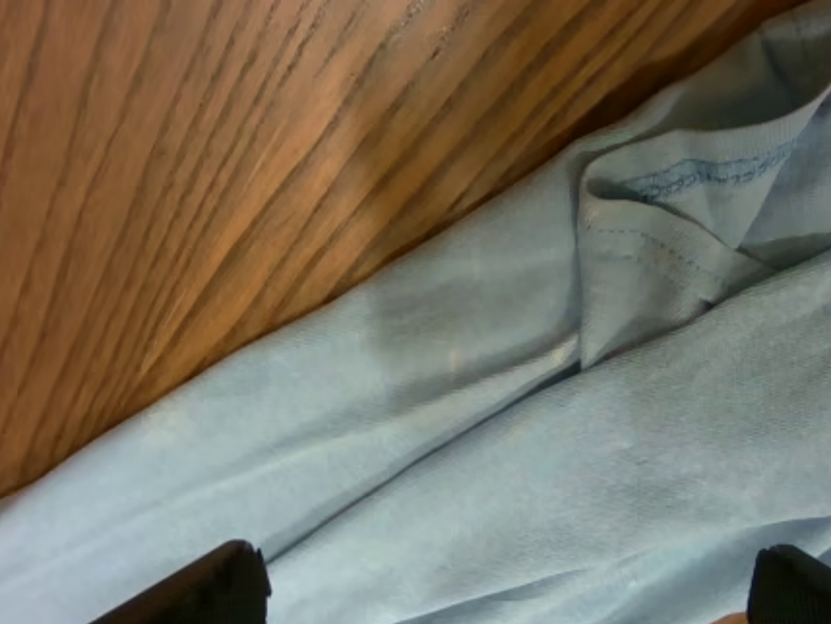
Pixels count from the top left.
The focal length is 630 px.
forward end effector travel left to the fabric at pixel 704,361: 8 centimeters
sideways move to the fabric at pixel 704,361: right 5 centimeters
